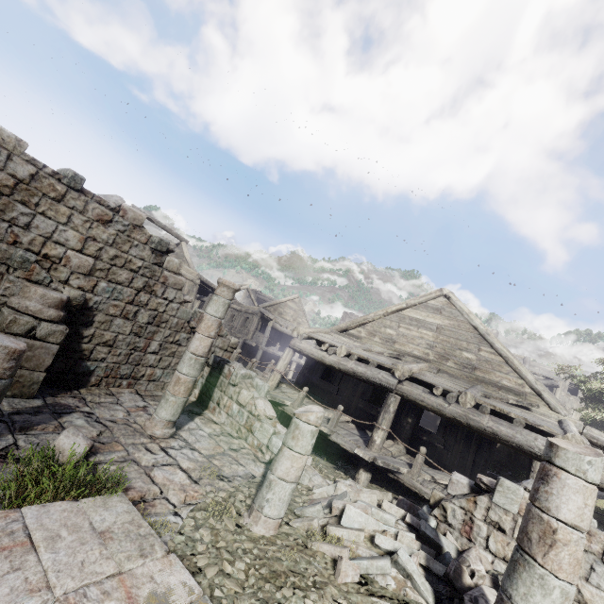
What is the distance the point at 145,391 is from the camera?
9.24m

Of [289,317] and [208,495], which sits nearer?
[208,495]

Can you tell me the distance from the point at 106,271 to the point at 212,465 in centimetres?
540

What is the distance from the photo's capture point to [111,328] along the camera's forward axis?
805cm

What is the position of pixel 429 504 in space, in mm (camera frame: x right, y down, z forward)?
(2724, 4313, 6434)

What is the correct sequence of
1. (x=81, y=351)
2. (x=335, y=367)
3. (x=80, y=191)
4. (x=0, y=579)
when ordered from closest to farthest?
(x=0, y=579) < (x=80, y=191) < (x=81, y=351) < (x=335, y=367)

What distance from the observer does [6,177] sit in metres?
5.92

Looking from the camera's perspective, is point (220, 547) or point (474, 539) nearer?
point (220, 547)

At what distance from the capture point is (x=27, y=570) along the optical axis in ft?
8.89

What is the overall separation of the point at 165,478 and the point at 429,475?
22.8 ft

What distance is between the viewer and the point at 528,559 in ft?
10.8

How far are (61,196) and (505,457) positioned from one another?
86.3 ft

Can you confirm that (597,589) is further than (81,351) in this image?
No

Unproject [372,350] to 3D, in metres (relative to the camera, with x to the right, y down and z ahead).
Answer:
(2.81, 1.94, 12.06)

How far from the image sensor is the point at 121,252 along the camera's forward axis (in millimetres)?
7801

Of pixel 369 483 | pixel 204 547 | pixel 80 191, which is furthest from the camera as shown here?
pixel 369 483

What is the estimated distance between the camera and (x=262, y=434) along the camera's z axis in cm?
855

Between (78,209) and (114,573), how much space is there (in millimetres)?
7015

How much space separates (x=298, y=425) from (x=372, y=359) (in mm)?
5516

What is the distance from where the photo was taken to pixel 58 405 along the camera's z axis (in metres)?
6.55

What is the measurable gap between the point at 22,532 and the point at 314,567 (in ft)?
12.1

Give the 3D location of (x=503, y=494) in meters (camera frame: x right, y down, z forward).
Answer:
(3.67, 3.51, 5.50)

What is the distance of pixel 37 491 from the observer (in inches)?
149
